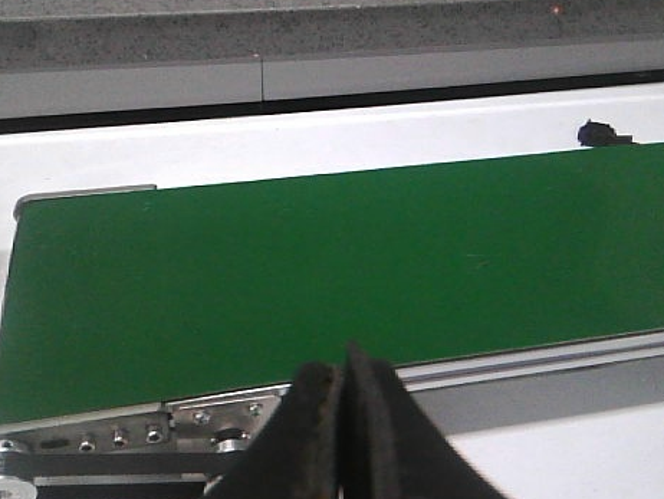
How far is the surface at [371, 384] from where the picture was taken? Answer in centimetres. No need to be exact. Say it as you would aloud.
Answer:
eleven centimetres
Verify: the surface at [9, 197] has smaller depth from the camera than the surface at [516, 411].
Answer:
no
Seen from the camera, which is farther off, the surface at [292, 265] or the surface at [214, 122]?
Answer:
the surface at [214, 122]
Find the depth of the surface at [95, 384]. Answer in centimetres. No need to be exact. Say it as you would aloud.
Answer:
thirty-three centimetres
